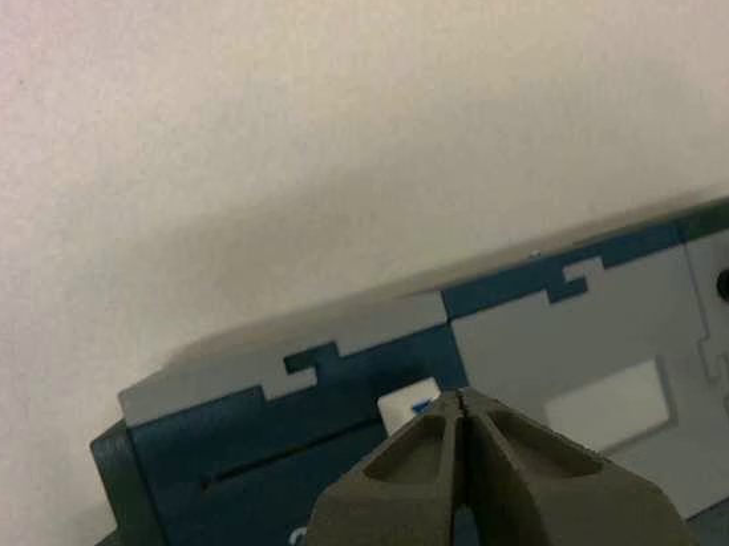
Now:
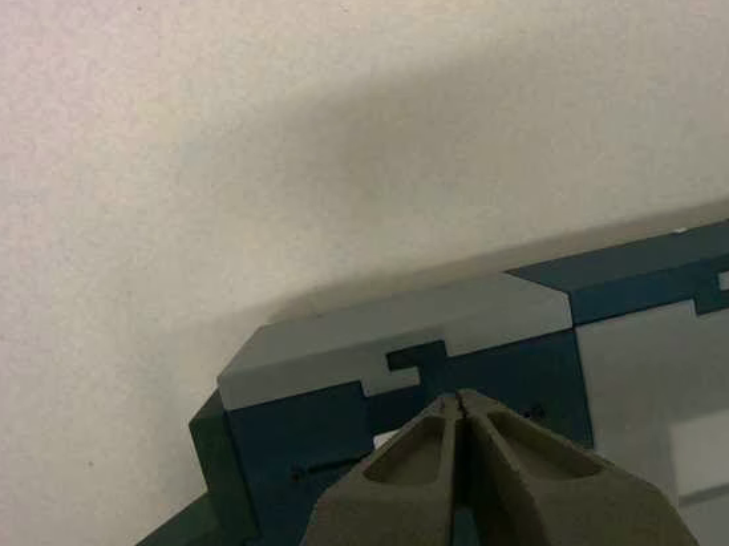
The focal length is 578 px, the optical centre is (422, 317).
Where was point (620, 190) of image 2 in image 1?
[481, 226]
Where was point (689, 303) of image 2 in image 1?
[543, 292]
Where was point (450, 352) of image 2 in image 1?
[342, 352]
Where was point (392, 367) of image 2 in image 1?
[290, 370]
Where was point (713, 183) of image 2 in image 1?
[557, 216]
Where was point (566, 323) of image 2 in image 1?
[442, 318]
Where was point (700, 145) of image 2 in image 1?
[541, 185]
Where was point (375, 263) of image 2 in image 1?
[267, 305]
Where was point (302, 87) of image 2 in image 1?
[185, 148]
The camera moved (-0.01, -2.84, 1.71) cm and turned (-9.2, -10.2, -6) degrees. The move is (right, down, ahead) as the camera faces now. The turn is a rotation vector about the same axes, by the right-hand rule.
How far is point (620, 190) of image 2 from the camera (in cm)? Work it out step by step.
Same point in image 1: (481, 226)
Lens distortion: small
With the camera's turn undone = (481, 226) rotated by (9.2, 10.2, 6) degrees = (608, 135)
Parallax in y = 135 - 190 = -55 px
Pixels from centre = 135 - 317 = -182 px
Depth = (focal length * move down - pixels from centre * move ahead) / parallax = (578 * (-2.84) - (-182) * 1.71) / (-55) = (-1641.52 - (-311.22)) / (-55) = -1330.3 / (-55) = 24.2 cm
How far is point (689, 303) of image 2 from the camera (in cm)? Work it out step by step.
Same point in image 1: (543, 292)
Lens distortion: small
With the camera's turn undone = (543, 292) rotated by (9.2, 10.2, 6) degrees = (667, 213)
Parallax in y = 213 - 303 = -90 px
Pixels from centre = 213 - 317 = -104 px
Depth = (focal length * move down - pixels from centre * move ahead) / parallax = (578 * (-2.84) - (-104) * 1.71) / (-90) = (-1641.52 - (-177.84)) / (-90) = -1463.68 / (-90) = 16.3 cm
